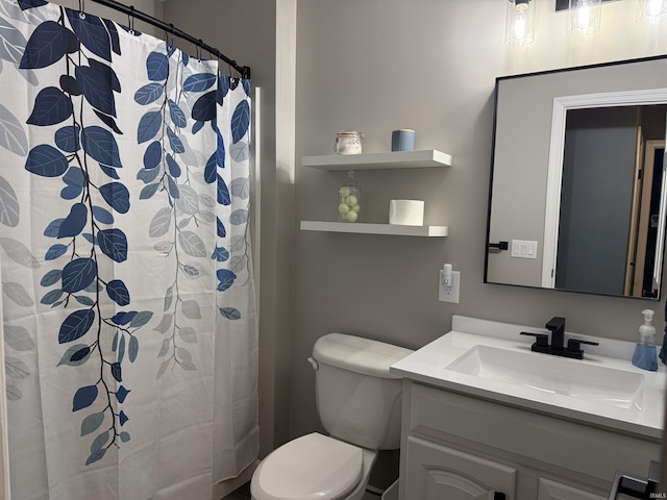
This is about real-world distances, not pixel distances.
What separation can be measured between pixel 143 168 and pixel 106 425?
3.08ft

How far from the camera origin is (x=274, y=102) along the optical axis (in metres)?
2.12

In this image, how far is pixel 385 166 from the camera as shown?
1.89 metres

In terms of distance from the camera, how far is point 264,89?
2141mm

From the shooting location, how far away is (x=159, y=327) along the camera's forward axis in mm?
1755

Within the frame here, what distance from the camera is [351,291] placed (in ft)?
6.98

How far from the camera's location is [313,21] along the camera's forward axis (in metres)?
2.15

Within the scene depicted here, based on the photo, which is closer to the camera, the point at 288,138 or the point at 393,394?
the point at 393,394

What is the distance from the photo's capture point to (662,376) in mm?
1329

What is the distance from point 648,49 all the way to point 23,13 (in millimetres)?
1915

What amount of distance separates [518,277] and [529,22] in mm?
925

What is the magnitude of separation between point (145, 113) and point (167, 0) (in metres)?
1.32

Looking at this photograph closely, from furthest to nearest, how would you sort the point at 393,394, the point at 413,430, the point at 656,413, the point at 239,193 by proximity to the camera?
the point at 239,193
the point at 393,394
the point at 413,430
the point at 656,413

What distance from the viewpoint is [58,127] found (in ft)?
4.57

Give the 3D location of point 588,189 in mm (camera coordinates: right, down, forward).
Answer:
(872, -209, 1534)

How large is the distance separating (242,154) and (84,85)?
73 cm

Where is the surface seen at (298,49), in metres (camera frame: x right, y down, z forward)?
(-0.17, -0.99, 2.21)

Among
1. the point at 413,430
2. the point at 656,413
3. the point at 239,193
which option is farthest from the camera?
the point at 239,193

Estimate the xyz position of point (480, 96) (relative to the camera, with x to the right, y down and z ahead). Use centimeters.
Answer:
(57, -60, 174)

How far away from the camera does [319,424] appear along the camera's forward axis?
89.1 inches

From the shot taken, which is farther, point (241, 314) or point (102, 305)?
point (241, 314)

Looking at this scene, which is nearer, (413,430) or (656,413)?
(656,413)

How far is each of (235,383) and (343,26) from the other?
174 cm
